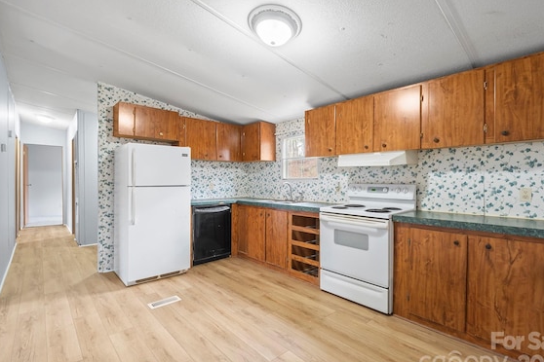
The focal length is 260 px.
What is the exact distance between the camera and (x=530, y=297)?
1704mm

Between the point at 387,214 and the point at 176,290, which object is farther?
the point at 176,290

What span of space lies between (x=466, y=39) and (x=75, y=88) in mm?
4806

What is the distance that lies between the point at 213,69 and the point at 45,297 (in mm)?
3049

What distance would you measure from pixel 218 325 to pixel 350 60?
8.73 ft

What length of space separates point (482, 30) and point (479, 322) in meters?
2.14

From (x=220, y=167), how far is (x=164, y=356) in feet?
10.8

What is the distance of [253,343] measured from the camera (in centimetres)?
204

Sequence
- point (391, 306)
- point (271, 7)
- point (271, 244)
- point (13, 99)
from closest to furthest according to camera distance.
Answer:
1. point (271, 7)
2. point (391, 306)
3. point (271, 244)
4. point (13, 99)

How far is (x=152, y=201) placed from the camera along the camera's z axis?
327 centimetres

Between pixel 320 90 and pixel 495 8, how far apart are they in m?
1.70

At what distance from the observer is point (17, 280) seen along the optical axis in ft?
11.0

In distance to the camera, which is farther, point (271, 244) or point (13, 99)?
point (13, 99)

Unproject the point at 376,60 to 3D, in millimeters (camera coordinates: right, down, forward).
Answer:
(964, -1104, 2395)

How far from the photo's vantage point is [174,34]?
7.90 feet

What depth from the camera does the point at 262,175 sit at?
4863mm

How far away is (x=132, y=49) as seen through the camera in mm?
2761

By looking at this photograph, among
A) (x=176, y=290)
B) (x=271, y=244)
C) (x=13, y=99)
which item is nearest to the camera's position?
(x=176, y=290)

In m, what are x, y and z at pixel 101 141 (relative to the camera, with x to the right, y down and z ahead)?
(-2.30, -0.53, 3.65)

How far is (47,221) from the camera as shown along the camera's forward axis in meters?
7.75

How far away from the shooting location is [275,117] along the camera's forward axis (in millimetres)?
4291

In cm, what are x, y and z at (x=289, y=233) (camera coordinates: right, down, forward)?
(23, 68, 345)

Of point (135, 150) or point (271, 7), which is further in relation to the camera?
point (135, 150)
